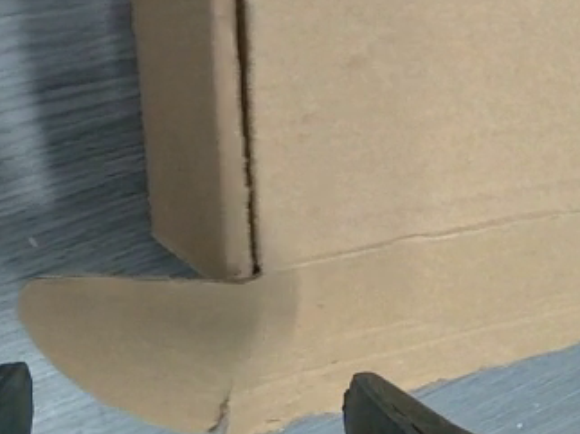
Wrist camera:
hmm, the cardboard @ (456, 94)... left of my hand or right?
=> right
Teleop check — nudging the hand 130mm forward, would it still be short of the cardboard @ (456, 94)?
=> nope
